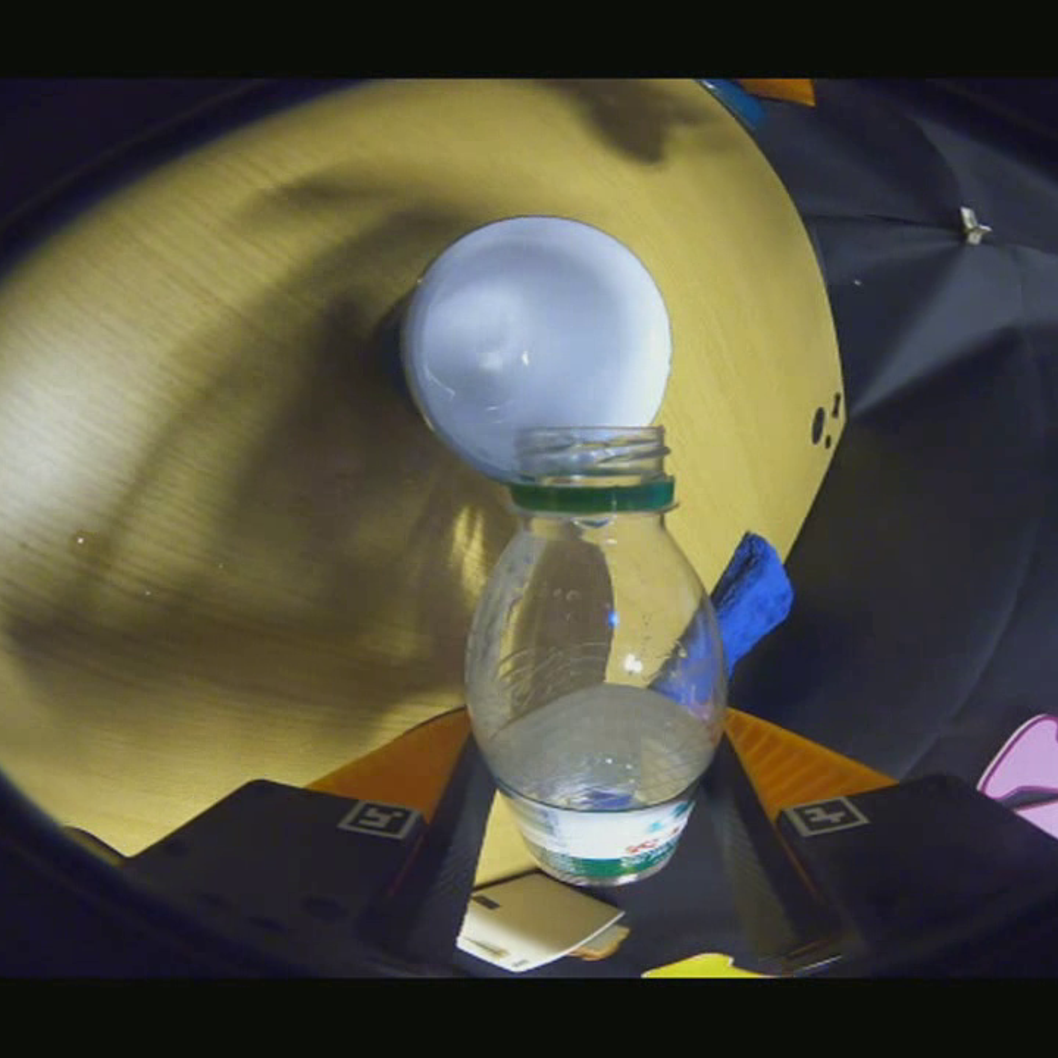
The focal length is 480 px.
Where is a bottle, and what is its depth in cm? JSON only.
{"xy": [597, 648], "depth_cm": 9.4}
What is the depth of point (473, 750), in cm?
11.6
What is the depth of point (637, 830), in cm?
10.5
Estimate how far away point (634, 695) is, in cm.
9.5
